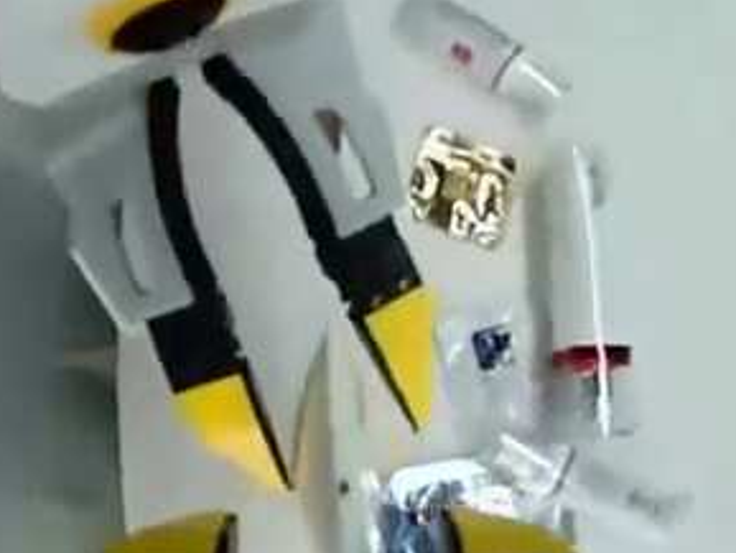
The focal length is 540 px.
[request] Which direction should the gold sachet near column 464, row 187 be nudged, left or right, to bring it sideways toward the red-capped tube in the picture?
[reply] right
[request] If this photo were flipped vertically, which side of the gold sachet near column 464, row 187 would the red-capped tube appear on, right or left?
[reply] right
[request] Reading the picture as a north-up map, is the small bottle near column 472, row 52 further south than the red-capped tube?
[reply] no
